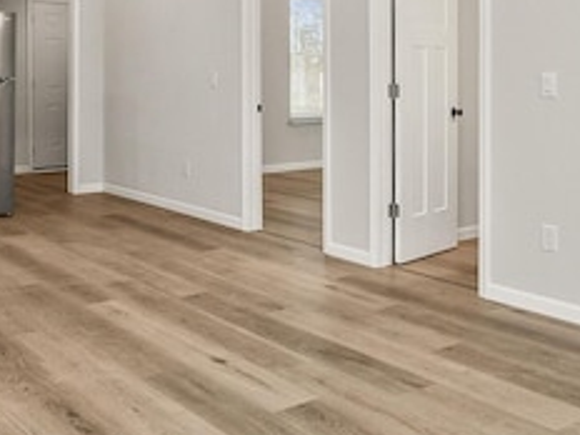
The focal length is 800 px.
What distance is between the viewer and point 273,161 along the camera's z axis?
31.6ft

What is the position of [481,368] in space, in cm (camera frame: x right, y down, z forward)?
(73, 58, 333)

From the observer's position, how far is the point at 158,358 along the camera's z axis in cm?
332

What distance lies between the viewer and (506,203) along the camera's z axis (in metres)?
4.20

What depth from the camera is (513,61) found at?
4.06 m

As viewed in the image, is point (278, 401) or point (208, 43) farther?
point (208, 43)

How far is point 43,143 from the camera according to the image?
30.6 ft

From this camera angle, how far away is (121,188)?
7.43 metres

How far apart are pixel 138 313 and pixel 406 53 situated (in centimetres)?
228

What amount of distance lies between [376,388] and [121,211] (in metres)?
4.04

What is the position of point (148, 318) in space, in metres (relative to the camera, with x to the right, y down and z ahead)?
(-0.69, 0.48, 3.85)

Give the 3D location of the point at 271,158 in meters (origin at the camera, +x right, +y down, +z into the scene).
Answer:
(-0.25, -0.72, 9.58)

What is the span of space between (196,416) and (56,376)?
66 centimetres

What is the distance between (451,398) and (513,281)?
135cm

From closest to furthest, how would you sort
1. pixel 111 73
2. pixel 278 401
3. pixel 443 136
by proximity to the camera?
1. pixel 278 401
2. pixel 443 136
3. pixel 111 73

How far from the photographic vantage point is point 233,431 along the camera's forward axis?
8.84 feet

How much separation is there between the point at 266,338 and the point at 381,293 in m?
0.99

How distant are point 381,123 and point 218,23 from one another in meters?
1.84

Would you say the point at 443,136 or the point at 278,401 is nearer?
the point at 278,401

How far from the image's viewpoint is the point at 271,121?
9576mm

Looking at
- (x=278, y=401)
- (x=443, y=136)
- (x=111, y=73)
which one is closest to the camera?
(x=278, y=401)

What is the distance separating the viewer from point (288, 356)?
3402 mm
